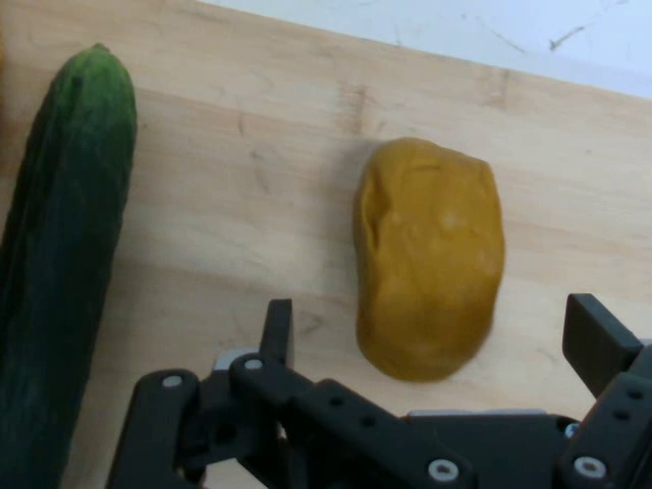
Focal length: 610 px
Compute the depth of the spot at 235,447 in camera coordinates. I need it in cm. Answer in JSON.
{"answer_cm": 13.5}
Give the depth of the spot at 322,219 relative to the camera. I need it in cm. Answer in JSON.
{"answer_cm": 26.4}
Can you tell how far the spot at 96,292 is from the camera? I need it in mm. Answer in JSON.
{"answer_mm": 229}
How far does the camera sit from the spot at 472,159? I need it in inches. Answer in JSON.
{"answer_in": 9.2}
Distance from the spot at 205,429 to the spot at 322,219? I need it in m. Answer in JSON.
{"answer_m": 0.143}
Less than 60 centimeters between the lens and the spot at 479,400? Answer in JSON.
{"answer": true}
